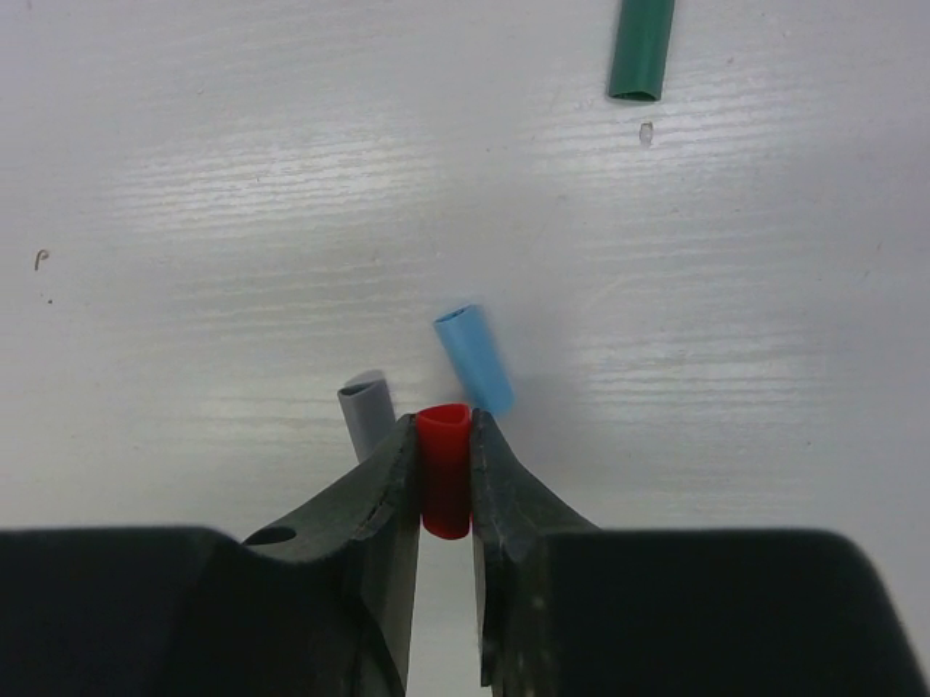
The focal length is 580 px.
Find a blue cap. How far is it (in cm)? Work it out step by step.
Location: (462, 330)
Endpoints: (454, 310), (502, 413)
Apparent size = √((502 - 454)² + (413 - 310)²) = 114 px
Actual size ≈ 3.2 cm
Depth = focal length · actual size / apparent size = 580 · 3.2 / 114 = 16.3 cm
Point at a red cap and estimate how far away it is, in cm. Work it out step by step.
Location: (443, 427)
Endpoints: (443, 405), (443, 537)
Apparent size = 537 - 405 = 132 px
Actual size ≈ 3.2 cm
Depth = focal length · actual size / apparent size = 580 · 3.2 / 132 = 14.1 cm
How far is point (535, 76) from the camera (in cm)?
14.6
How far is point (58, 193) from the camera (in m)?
0.16
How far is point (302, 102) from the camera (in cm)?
15.1
